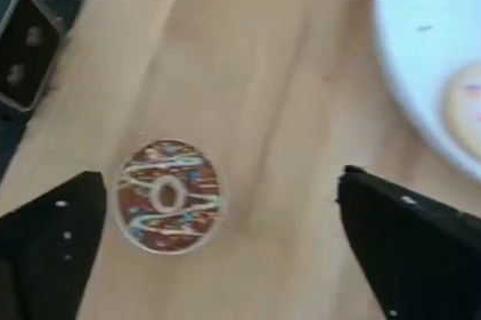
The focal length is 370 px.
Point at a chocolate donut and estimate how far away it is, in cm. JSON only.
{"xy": [168, 190], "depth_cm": 15.7}
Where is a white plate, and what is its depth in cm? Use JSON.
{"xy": [462, 16], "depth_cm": 18.6}
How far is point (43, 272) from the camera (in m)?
0.07
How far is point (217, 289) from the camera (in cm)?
16.2
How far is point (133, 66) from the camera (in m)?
0.18
